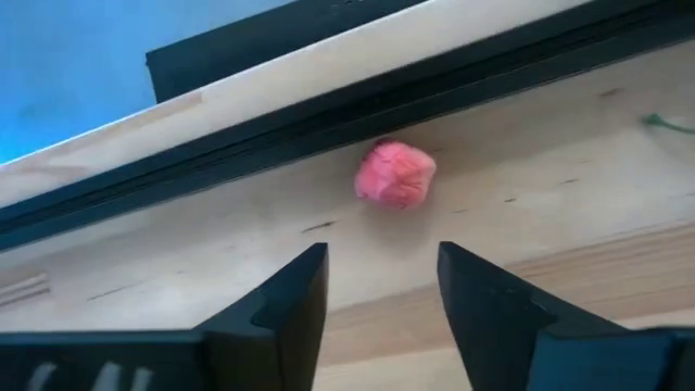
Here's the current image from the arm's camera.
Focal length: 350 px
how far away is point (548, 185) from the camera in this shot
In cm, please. 13.9 cm or so.
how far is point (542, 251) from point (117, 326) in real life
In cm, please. Around 21.6 cm.
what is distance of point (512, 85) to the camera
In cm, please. 12.4 cm from the camera.
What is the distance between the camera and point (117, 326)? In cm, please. About 19.0 cm.
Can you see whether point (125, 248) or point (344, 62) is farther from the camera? It would be point (125, 248).
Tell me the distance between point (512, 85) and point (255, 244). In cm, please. Looks like 12.8 cm.
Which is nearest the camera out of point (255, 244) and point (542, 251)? The closer one is point (542, 251).
